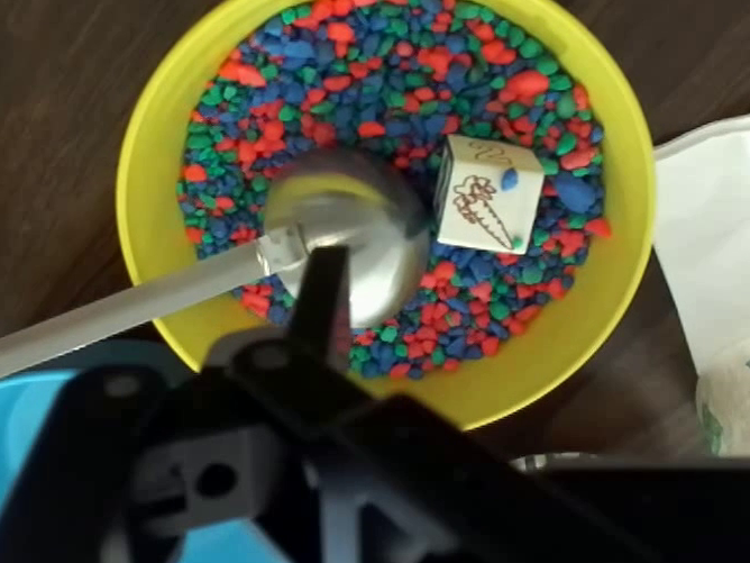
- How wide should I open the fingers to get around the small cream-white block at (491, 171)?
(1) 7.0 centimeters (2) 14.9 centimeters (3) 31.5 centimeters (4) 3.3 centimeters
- (4)
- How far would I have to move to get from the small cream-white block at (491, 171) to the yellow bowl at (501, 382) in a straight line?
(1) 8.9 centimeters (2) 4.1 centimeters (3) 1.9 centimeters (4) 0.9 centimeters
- (1)
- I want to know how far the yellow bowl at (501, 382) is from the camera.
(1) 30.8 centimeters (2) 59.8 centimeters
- (1)
